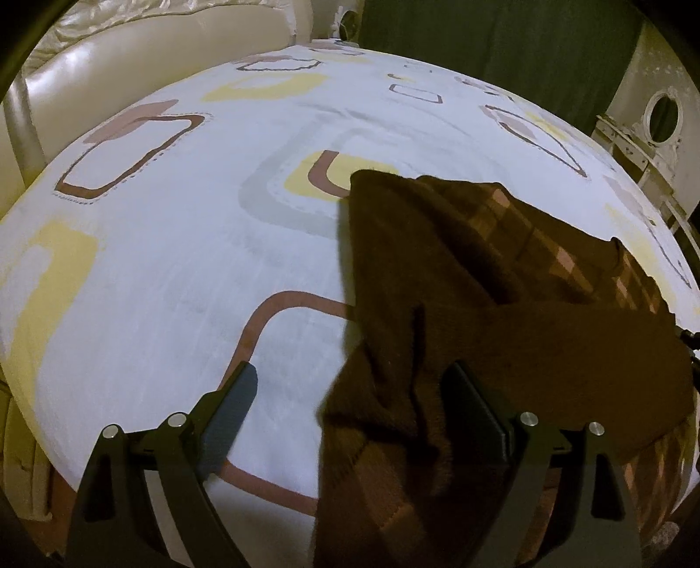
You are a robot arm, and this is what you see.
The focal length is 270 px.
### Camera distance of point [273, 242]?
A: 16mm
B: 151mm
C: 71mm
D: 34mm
B: 151mm

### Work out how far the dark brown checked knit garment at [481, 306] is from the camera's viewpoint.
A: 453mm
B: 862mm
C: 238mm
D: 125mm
D: 125mm

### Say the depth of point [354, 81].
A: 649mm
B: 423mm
B: 423mm

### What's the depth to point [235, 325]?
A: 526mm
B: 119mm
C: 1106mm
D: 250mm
B: 119mm

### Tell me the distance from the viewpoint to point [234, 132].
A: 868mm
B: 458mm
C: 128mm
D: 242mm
D: 242mm

